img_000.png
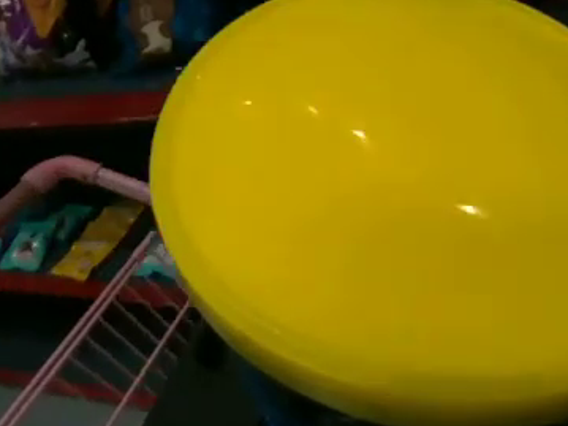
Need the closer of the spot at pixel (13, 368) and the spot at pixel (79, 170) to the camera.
the spot at pixel (79, 170)

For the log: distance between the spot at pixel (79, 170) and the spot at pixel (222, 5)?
approximately 0.292 metres

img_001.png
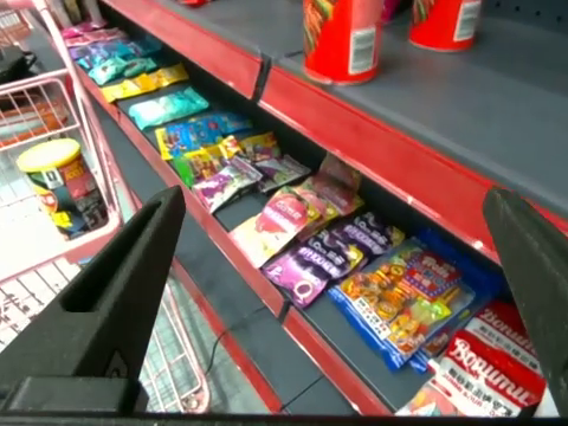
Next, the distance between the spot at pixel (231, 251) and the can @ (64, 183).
approximately 0.368 metres

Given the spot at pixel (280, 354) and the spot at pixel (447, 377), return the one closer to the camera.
the spot at pixel (447, 377)

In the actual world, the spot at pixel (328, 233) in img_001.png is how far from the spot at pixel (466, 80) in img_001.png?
approximately 0.456 metres

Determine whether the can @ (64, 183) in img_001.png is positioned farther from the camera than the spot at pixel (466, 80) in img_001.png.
yes

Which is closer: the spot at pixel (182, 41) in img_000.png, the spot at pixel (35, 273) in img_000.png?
the spot at pixel (182, 41) in img_000.png

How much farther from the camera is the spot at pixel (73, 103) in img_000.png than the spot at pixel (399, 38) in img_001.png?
0.366 metres

